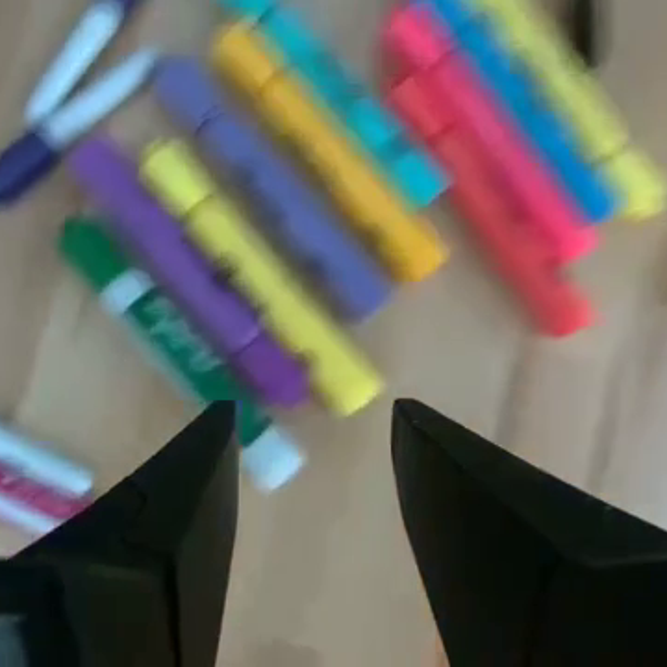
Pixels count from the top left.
- Suppose the pale purple marker at pixel [221, 314] is dragged straight away from the long yellow marker at pixel [343, 378]. Which way does it move in the camera's view, left or right?
a: left
b: right
- a
- Would tapping the pale purple marker at pixel [221, 314] from the left move it closer to the middle of the image?
a: no
b: yes
- b
